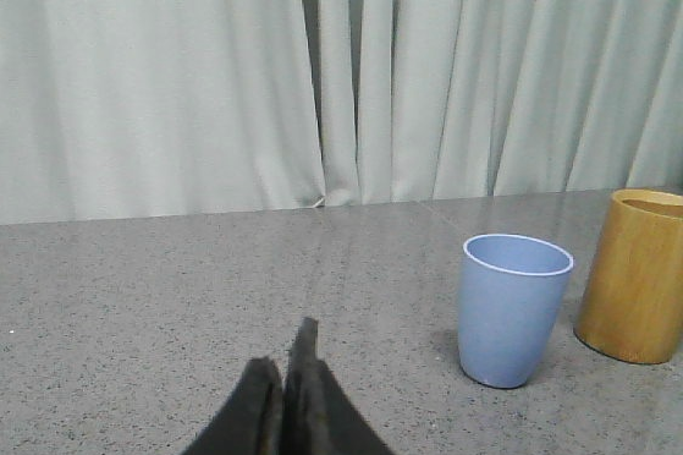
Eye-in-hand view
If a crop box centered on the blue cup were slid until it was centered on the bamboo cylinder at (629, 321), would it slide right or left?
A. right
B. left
A
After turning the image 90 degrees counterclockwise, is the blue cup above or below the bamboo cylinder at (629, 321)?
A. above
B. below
B
